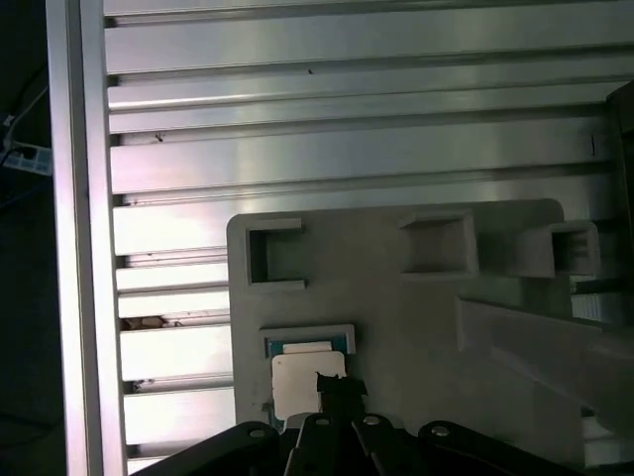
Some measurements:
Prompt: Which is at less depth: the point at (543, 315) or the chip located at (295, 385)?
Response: the point at (543, 315)

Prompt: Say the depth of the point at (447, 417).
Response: 24.5 cm

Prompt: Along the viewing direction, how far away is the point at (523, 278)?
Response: 25.1 cm

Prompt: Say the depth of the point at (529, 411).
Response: 24.7 cm

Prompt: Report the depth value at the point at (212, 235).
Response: 25.2 cm

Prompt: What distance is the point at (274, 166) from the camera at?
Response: 25.6 cm

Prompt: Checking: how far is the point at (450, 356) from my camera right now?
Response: 24.7 cm

